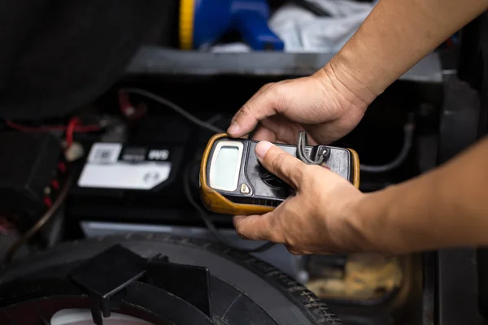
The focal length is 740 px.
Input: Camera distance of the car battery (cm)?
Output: 100.8 centimetres
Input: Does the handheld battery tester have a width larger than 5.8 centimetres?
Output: Yes
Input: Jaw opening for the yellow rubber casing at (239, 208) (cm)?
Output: 9.1 centimetres
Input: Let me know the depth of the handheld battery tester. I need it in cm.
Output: 81.8 centimetres
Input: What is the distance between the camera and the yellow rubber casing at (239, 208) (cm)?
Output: 81.0 centimetres
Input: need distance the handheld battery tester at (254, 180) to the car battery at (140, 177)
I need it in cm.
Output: 24.3 centimetres
